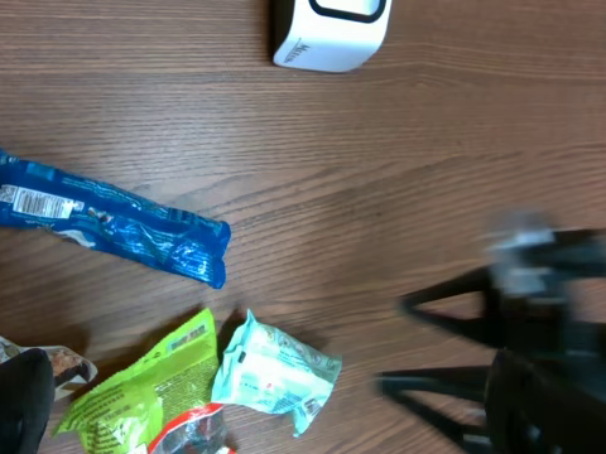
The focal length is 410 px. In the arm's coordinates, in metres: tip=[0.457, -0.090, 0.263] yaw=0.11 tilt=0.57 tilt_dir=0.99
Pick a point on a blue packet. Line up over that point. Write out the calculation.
Blue packet: at (32, 196)
Going straight down, the gripper lands at: (143, 261)
Gap right in the picture ≈ -0.077 m
Gap up in the picture ≈ 0.050 m
Picture right, in the arm's axes = (cos(yaw), sin(yaw)) = (cos(0.11), sin(0.11)) = (0.994, 0.110)
Picture up, in the arm's axes = (-sin(yaw), cos(yaw)) = (-0.110, 0.994)
Move = gap right × picture right + gap up × picture up = -0.077 × (0.994, 0.110) + 0.050 × (-0.110, 0.994) = (-0.082, 0.041) m
New position = tip + move = (0.457, -0.090) + (-0.082, 0.041) = (0.375, -0.049) m
Length of the move = √((-0.082)² + 0.041²) = 0.092 m
Lined up already (within 0.02 m)? 0.092 ≥ 0.02, so no
